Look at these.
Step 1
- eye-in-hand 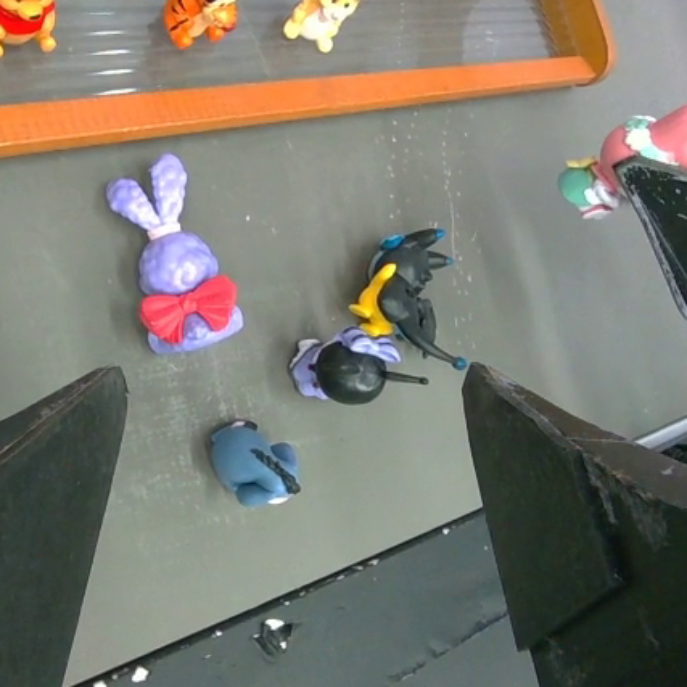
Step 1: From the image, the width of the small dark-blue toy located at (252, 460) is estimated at four centimetres.
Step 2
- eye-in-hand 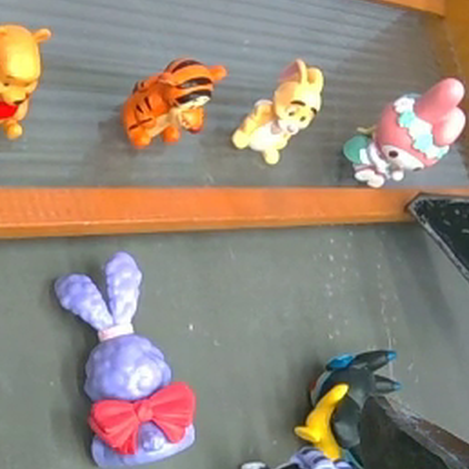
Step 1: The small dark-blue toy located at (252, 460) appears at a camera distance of twenty-eight centimetres.
